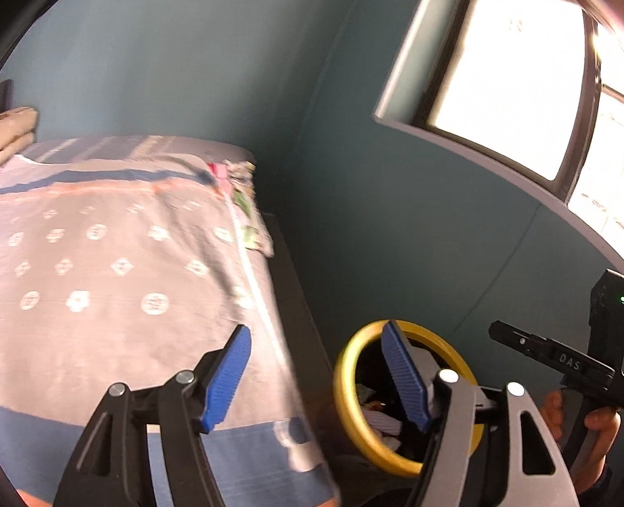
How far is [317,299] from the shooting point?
1.087 meters

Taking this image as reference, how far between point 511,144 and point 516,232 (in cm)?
34.9

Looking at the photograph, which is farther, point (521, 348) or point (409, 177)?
point (409, 177)

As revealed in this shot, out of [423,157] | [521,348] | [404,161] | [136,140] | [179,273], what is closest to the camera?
[521,348]

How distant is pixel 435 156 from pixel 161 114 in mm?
1543

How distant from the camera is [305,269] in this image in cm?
123.8

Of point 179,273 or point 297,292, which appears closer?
point 179,273

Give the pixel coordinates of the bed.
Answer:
[114,273]

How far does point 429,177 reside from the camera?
1.878ft

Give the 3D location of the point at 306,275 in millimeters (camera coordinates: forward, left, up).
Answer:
(1217, 26, -110)

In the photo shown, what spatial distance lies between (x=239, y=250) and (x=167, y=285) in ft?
0.593

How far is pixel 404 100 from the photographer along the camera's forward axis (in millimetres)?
781

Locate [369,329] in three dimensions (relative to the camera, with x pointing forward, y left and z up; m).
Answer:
(0.369, -0.090, -0.118)

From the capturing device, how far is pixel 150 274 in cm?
39.1

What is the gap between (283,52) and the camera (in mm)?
1167

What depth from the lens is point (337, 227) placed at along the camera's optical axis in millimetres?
995

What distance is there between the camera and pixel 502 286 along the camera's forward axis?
37.1 centimetres

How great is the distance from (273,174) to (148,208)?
1.236 meters
